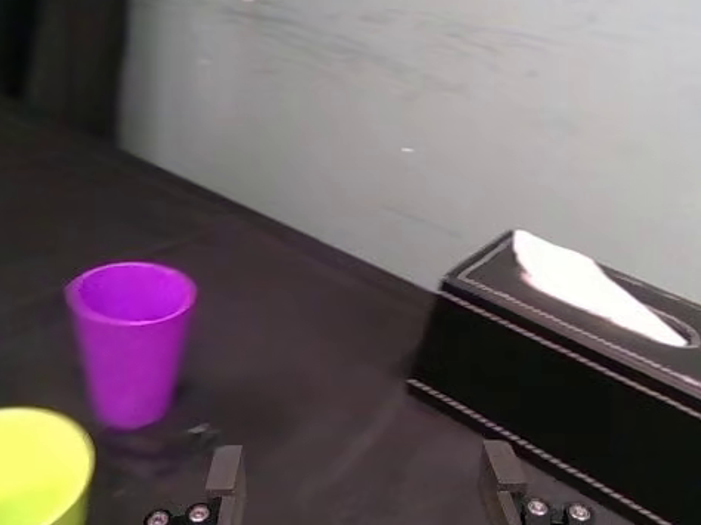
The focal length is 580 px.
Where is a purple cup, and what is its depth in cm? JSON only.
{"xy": [130, 308], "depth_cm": 35.6}
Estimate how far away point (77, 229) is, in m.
0.536
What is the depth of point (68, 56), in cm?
94.3
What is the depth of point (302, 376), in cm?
41.0
